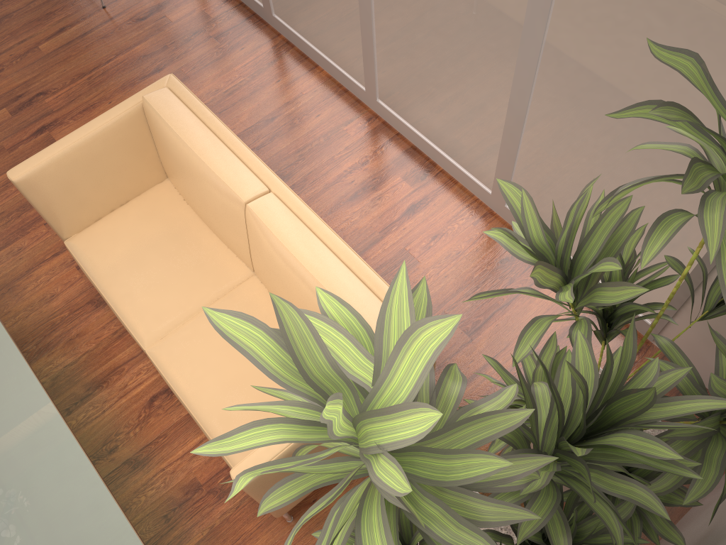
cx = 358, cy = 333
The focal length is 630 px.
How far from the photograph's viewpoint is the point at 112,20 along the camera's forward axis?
4.27 m

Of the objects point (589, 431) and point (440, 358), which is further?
point (440, 358)

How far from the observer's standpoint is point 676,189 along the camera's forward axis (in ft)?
7.48

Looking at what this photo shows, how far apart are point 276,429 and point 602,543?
1.30 m

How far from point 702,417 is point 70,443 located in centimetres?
214

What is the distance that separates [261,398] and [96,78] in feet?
9.00

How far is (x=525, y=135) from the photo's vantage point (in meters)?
2.76

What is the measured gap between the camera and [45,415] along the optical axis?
2.43m

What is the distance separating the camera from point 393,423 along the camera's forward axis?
831 mm

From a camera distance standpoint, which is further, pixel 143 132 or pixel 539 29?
pixel 143 132

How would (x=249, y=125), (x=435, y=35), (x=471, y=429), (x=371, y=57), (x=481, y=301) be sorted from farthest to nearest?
(x=249, y=125), (x=371, y=57), (x=481, y=301), (x=435, y=35), (x=471, y=429)

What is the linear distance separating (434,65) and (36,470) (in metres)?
2.46

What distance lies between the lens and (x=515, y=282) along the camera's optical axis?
3.17m

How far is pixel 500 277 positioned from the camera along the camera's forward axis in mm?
3194

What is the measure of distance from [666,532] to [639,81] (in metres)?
1.47

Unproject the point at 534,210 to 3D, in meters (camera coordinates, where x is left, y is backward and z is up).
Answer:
(-0.45, -1.58, 0.31)

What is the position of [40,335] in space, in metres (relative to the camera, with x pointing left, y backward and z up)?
(1.64, -3.23, -0.01)

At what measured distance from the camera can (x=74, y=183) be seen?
2832 millimetres

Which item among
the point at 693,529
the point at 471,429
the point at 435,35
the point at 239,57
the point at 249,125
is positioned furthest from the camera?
the point at 239,57

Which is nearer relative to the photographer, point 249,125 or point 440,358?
point 440,358

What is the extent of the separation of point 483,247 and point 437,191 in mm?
439

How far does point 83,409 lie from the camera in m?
3.04

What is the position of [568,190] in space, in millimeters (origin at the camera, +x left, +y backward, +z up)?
(-930, -2762, 630)
